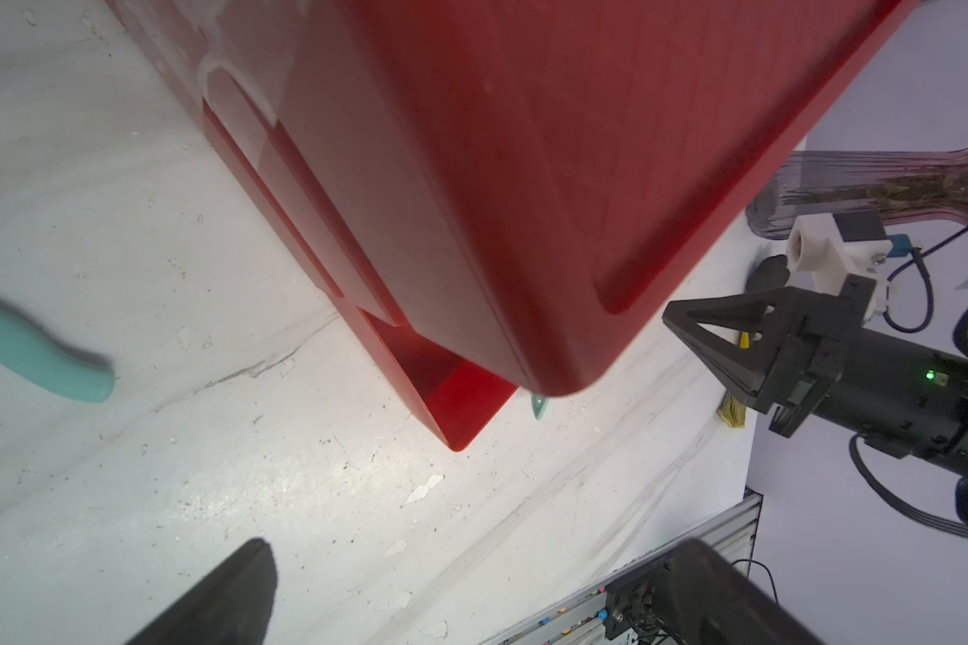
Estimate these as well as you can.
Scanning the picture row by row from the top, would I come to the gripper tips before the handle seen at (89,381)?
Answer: no
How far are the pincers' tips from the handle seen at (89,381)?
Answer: 222 millimeters
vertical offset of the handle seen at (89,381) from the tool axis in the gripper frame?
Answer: 22 millimeters down
